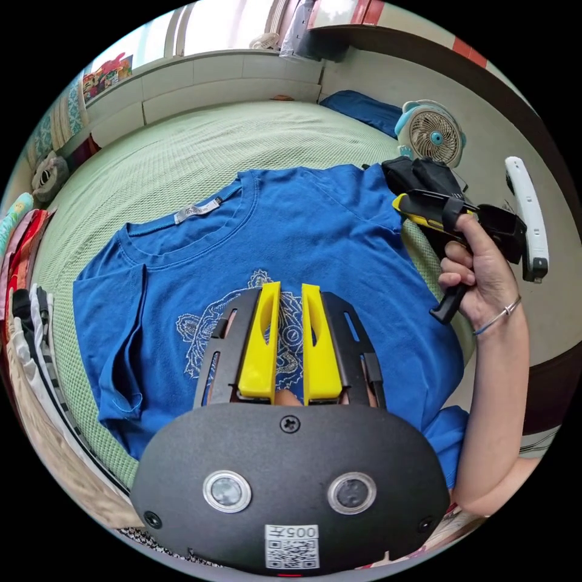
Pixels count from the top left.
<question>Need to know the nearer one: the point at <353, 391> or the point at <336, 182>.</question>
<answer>It looks like the point at <353, 391> is nearer.</answer>
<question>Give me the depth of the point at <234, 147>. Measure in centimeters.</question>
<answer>32.8 cm from the camera.</answer>
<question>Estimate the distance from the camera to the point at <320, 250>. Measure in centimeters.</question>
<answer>The point at <320, 250> sits about 23.2 cm away.</answer>
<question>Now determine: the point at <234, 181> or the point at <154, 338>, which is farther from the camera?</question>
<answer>The point at <234, 181>, I'd say.</answer>
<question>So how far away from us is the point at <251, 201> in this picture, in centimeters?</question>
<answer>That's 25.0 cm.</answer>
